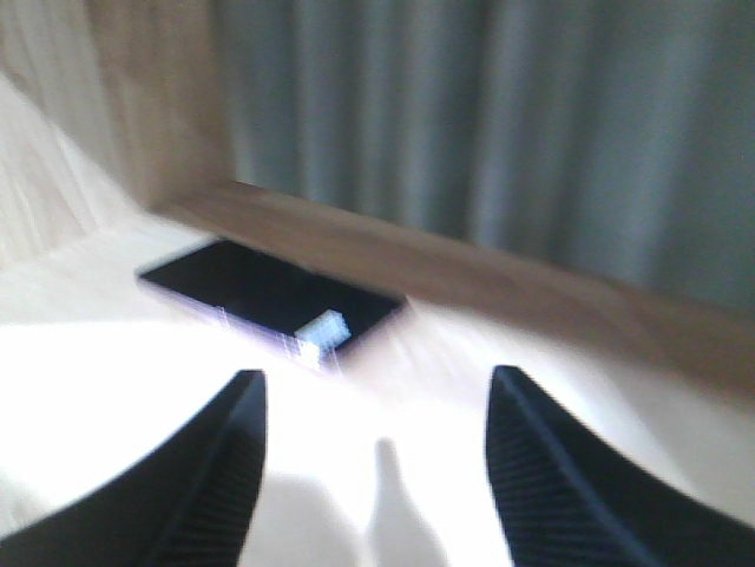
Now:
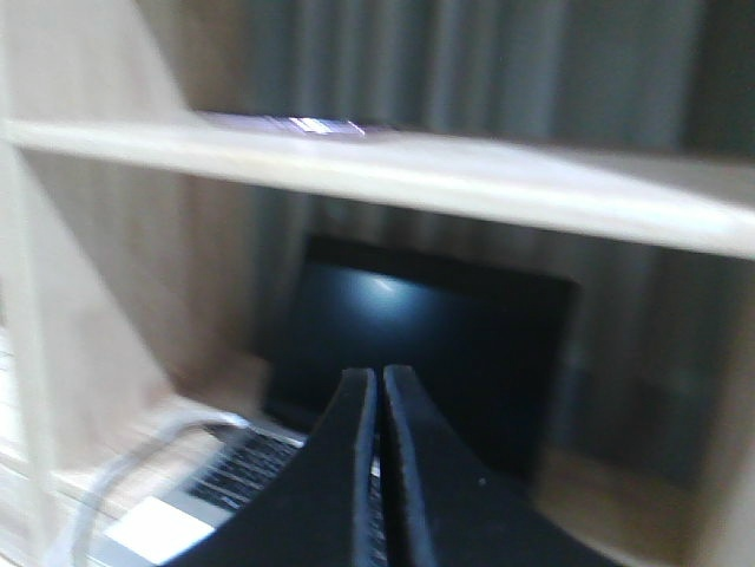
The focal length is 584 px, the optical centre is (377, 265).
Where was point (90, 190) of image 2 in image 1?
hidden
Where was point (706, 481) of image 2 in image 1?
out of view
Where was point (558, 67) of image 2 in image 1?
[657, 166]
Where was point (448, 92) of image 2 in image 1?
[496, 180]
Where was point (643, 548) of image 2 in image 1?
out of view
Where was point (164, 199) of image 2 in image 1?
hidden
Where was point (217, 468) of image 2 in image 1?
out of view
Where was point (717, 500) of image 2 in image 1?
out of view
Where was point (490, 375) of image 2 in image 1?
out of view
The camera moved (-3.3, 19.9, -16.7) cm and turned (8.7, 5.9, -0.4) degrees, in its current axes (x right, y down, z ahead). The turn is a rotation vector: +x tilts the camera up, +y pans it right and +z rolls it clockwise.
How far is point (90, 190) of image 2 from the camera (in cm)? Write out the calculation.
Match in image 1: hidden, so can't triangulate
Depth ≈ 55.5 cm
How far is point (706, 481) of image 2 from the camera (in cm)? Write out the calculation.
Match in image 1: out of view, so can't triangulate
Depth ≈ 47.6 cm
